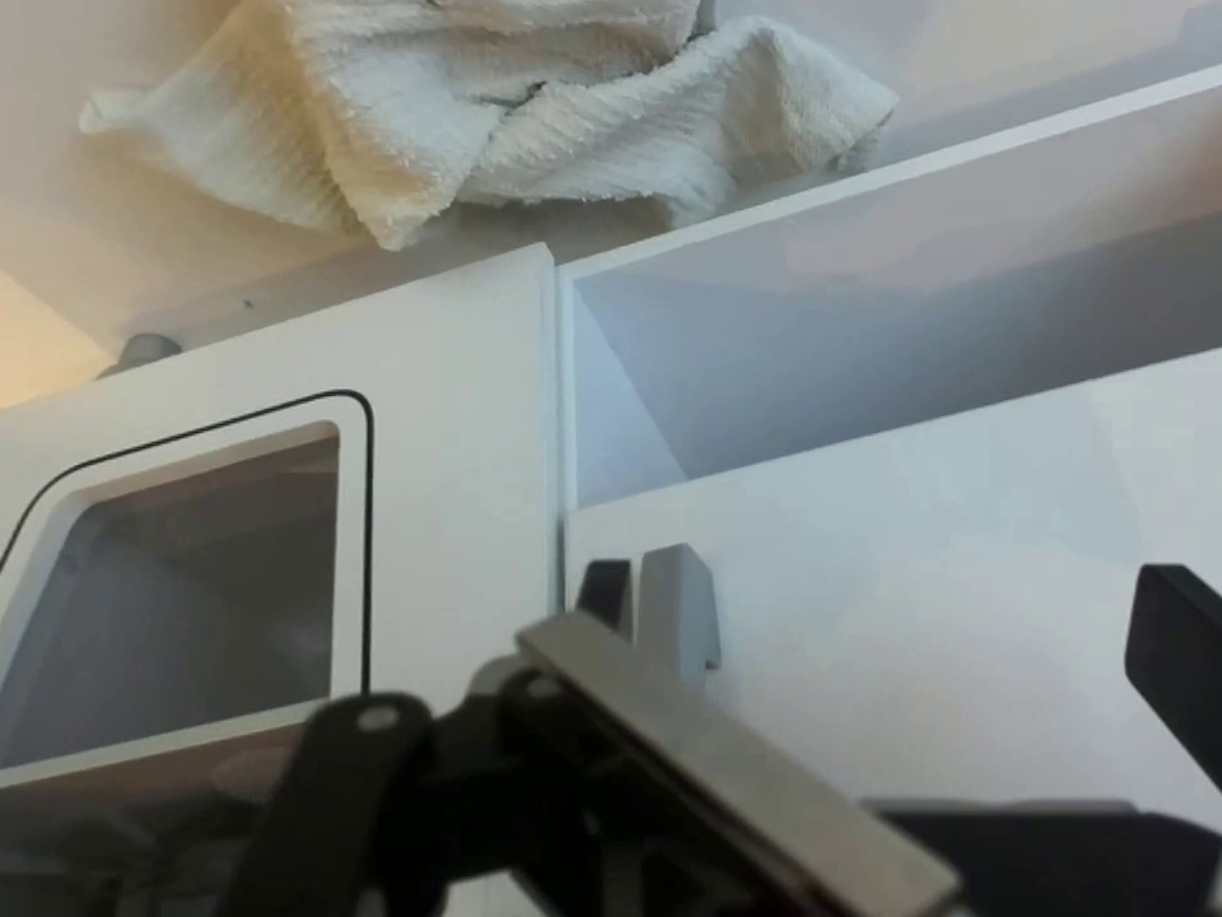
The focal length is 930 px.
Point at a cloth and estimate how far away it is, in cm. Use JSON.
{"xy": [357, 112], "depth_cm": 27.2}
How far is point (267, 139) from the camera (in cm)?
31.9
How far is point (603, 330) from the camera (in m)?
0.34
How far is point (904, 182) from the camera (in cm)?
30.2
